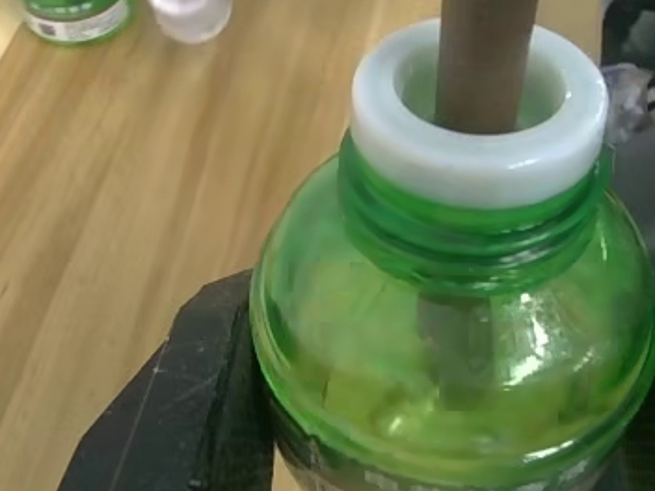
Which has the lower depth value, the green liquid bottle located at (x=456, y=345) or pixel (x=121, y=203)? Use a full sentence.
Weighing the green liquid bottle located at (x=456, y=345) against pixel (x=121, y=203) for camera distance, the nearer is the green liquid bottle located at (x=456, y=345).
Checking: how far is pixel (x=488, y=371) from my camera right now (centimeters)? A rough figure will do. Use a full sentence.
The range from the camera to pixel (x=488, y=371) is 7 cm.
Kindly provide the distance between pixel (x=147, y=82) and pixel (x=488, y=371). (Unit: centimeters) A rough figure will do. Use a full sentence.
In the real scene, pixel (x=147, y=82) and pixel (x=488, y=371) are separated by 26 cm, point to point.
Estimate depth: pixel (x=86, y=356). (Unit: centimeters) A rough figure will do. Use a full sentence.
The depth at pixel (x=86, y=356) is 25 cm.
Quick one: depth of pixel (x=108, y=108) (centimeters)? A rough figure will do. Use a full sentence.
From the lens, pixel (x=108, y=108) is about 29 cm away.
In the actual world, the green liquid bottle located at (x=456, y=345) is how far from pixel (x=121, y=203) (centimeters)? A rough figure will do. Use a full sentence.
Pixel (x=121, y=203) lies at a distance from the green liquid bottle located at (x=456, y=345) of about 23 cm.
